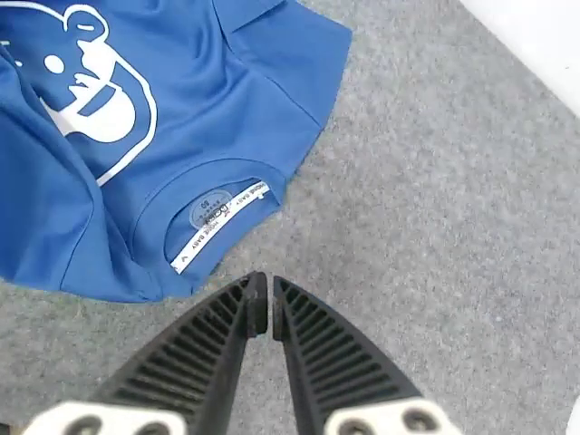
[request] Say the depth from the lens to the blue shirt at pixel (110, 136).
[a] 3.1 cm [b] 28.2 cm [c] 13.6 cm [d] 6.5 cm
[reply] b
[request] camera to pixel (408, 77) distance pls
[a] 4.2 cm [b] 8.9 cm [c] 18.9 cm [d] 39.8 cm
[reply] d
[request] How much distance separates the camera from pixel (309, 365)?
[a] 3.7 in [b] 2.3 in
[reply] a
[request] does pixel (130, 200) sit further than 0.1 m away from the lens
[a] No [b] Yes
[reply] b
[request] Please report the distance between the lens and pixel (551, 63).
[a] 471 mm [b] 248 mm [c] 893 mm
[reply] a
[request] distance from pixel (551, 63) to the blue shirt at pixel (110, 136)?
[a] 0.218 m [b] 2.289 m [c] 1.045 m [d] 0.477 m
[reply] d
